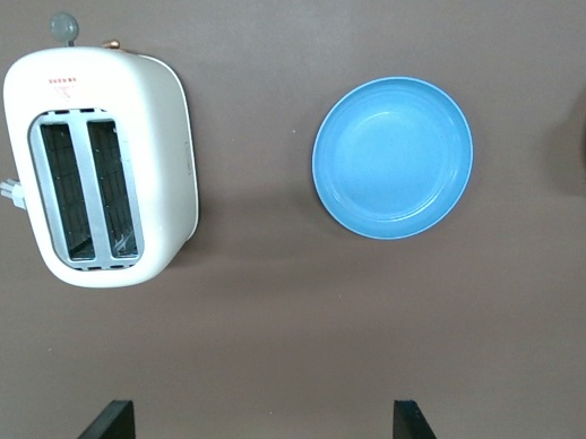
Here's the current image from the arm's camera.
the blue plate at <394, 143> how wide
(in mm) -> Something like 195 mm.
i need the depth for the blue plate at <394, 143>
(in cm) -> Close to 55.0 cm.
